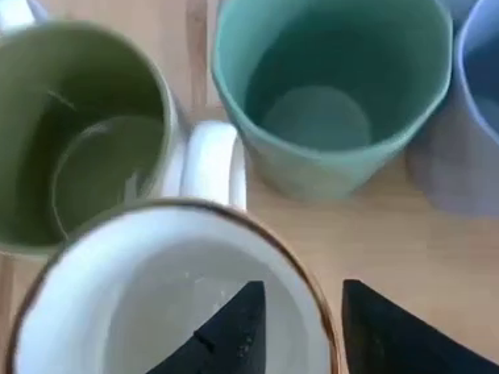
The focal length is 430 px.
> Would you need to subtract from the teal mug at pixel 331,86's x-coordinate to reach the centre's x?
Yes.
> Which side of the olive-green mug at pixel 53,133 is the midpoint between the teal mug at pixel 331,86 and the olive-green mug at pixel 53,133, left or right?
Right.
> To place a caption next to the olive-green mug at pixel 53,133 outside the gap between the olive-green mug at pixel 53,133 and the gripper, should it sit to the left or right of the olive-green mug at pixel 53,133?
Left.
